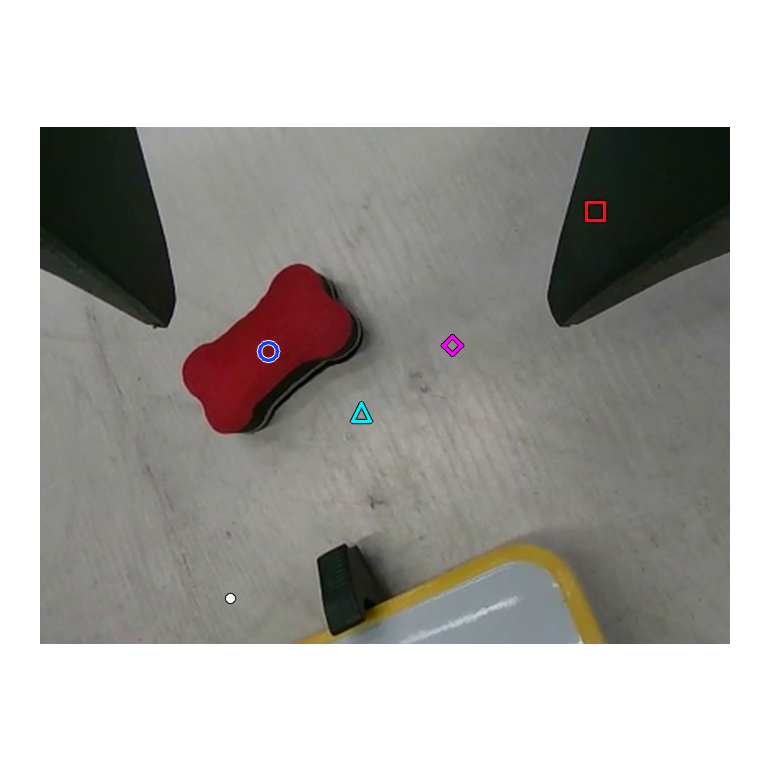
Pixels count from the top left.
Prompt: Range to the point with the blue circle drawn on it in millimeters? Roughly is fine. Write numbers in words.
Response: two hundred forty-five millimetres

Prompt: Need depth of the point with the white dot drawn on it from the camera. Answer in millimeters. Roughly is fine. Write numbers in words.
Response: two hundred sixty-seven millimetres

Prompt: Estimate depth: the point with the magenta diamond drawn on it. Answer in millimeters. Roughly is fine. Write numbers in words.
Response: two hundred forty-six millimetres

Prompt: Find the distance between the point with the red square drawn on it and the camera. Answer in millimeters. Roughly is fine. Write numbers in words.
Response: one hundred twenty-six millimetres

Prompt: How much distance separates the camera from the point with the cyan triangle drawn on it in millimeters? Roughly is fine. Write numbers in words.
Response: two hundred fifty-five millimetres

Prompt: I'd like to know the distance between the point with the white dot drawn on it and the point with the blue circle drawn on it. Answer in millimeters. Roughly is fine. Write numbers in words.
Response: one hundred six millimetres

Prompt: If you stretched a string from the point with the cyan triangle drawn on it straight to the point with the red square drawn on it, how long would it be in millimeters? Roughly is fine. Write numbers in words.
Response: one hundred forty-five millimetres

